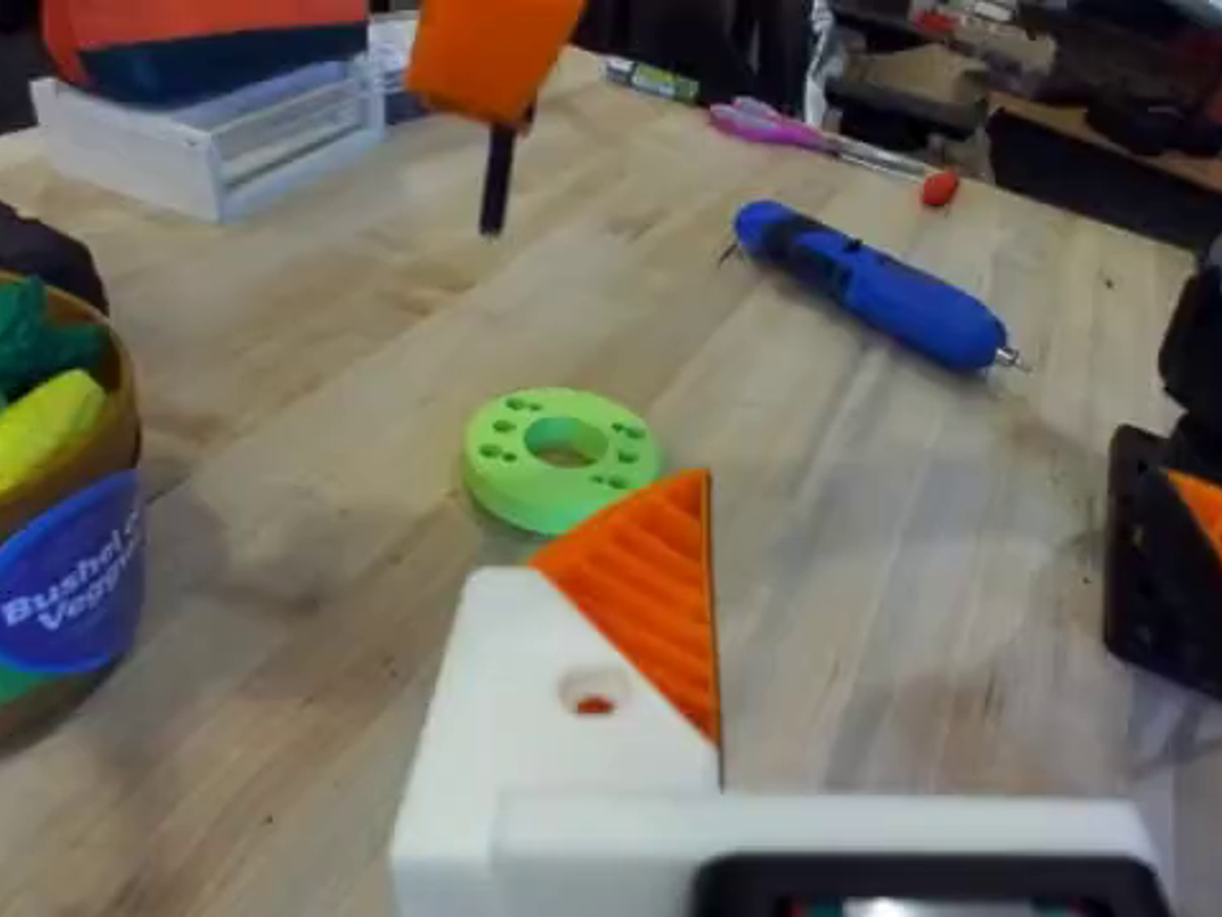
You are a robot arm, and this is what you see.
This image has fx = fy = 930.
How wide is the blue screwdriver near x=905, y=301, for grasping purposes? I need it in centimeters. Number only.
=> 4.3
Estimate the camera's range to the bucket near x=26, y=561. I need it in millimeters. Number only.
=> 242
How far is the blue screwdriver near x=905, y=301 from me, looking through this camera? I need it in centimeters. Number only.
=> 57.5
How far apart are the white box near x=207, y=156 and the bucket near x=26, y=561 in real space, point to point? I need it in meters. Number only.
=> 0.356
